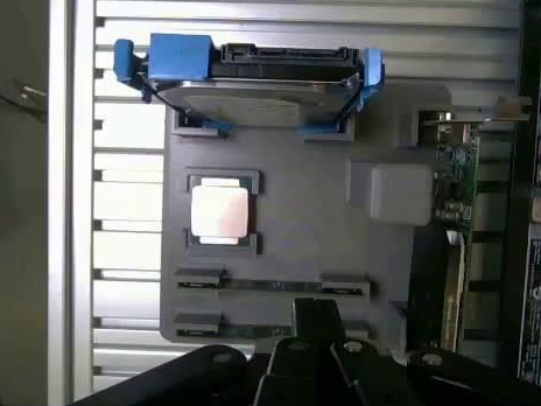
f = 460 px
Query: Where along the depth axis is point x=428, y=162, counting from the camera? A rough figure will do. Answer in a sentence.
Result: The camera is 339 millimeters from point x=428, y=162.
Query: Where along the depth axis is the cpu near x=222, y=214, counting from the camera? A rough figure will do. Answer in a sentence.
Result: The camera is 341 millimeters from the cpu near x=222, y=214.
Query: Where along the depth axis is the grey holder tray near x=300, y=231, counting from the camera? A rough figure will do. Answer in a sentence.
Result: The camera is 354 millimeters from the grey holder tray near x=300, y=231.
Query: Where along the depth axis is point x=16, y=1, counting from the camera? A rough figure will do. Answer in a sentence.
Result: The camera is 1143 millimeters from point x=16, y=1.
